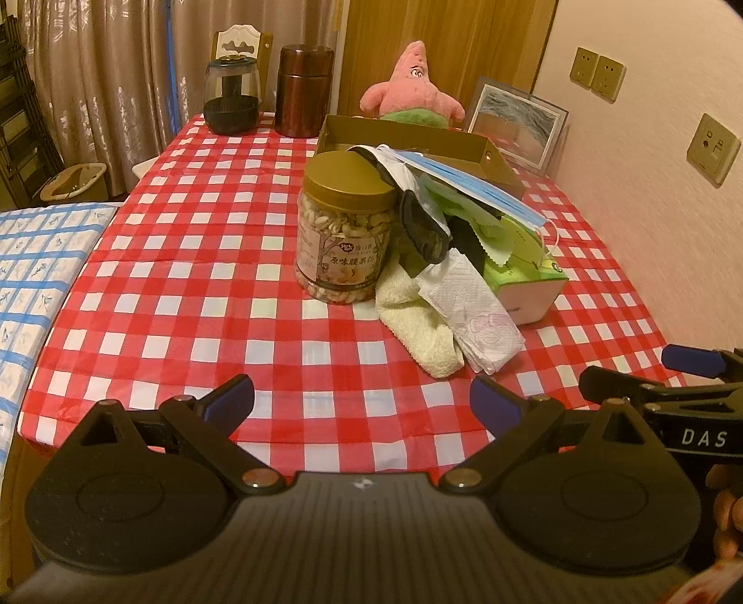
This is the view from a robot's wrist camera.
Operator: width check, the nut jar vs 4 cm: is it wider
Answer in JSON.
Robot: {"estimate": true}
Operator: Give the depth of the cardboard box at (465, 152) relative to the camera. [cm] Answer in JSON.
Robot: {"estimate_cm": 66.4}
